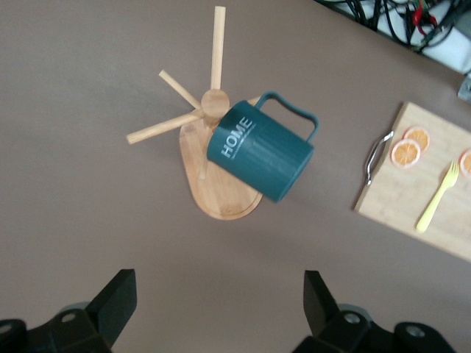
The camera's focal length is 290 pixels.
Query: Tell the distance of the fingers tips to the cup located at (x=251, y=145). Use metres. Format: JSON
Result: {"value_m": 0.164}
